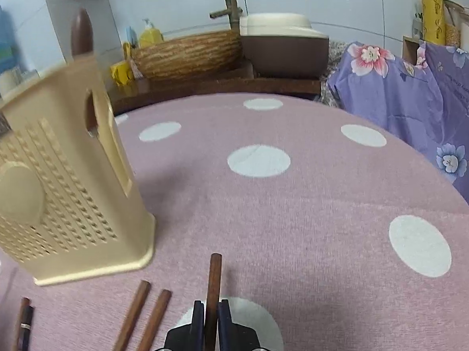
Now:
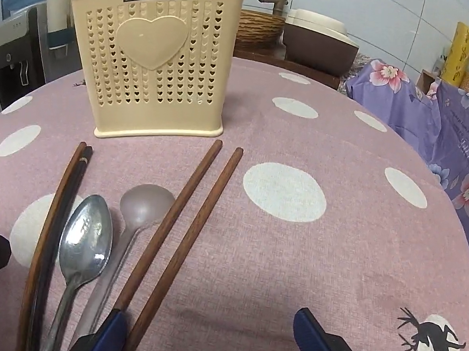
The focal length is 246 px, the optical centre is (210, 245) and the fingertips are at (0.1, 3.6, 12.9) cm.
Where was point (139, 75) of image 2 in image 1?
[30, 231]
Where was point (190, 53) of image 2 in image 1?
[57, 196]
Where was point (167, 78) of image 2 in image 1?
[56, 228]
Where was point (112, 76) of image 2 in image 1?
[10, 236]
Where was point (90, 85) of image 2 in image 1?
[1, 246]
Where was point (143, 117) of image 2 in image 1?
[64, 264]
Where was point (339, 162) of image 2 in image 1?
[315, 254]
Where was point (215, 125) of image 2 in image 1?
[139, 252]
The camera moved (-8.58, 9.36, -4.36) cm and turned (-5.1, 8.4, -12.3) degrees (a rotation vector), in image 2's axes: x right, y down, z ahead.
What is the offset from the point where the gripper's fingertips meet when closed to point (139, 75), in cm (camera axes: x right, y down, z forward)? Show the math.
Match in image 1: (30, 231)
Lens distortion: too large to triangulate
Depth by eye: about 16.6 cm
Right of the camera: about -6.1 cm
Down from the camera: about -14.6 cm
Offset = (right, down, depth) - fingertips = (-6.1, -14.6, 16.6) - (0.1, 3.6, 12.9) = (-6.2, -18.2, 3.7) cm
If I closed now, would that point be between the fingertips? no
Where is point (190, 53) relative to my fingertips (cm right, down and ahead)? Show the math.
Match in image 1: (57, 196)
Lens distortion: too large to triangulate
Depth by eye: about 15.2 cm
Right of the camera: about -1.6 cm
Down from the camera: about -15.5 cm
Offset = (right, down, depth) - fingertips = (-1.6, -15.5, 15.2) - (0.1, 3.6, 12.9) = (-1.7, -19.1, 2.3) cm
If I closed now, would that point be between the fingertips? no
